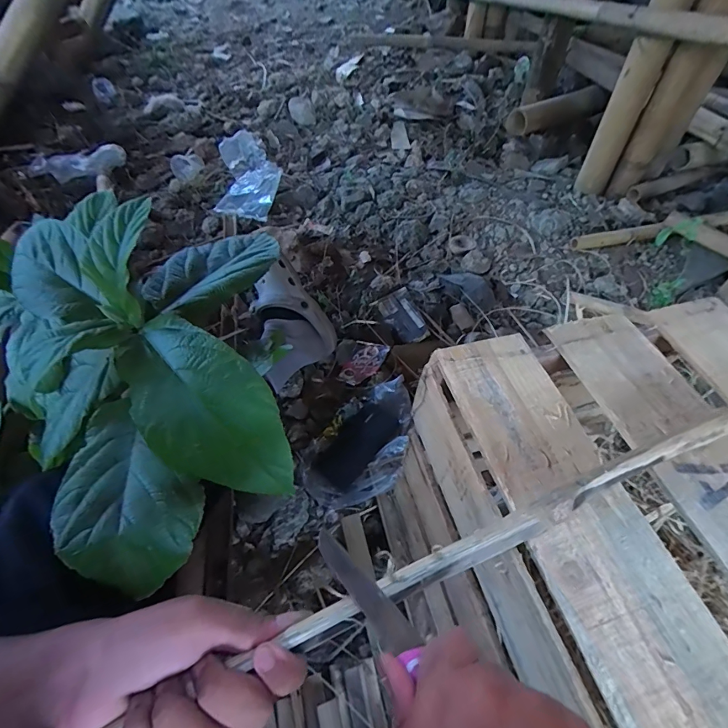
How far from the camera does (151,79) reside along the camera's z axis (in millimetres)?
1562

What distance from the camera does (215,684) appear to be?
21.6 cm

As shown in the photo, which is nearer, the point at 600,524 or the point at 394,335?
the point at 600,524

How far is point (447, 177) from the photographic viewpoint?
121.0 centimetres

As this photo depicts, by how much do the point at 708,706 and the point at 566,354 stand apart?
0.263m

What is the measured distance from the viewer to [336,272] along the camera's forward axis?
99.8 cm

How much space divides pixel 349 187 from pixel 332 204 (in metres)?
0.090

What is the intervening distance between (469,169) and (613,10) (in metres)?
0.453

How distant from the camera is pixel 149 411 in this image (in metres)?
0.376

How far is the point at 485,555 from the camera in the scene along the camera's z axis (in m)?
0.272

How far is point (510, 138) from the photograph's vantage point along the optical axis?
4.218 ft

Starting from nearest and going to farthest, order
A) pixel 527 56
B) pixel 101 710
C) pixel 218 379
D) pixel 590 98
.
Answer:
pixel 101 710 < pixel 218 379 < pixel 590 98 < pixel 527 56

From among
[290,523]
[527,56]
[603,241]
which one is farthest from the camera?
[527,56]

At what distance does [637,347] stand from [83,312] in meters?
0.554

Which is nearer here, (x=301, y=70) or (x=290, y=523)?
(x=290, y=523)

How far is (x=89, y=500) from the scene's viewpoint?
0.391 metres

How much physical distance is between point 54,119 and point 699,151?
209.8 cm

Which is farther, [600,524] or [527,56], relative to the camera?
[527,56]

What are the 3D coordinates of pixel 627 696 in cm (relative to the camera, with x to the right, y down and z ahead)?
(15.5, 19.5, 24.0)

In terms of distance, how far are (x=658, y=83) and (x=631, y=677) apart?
1.230 m

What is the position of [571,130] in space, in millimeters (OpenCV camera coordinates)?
(673, -759, 1327)

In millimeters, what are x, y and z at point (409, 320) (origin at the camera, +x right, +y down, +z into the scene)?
(101, -97, 914)

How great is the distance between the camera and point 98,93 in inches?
56.91
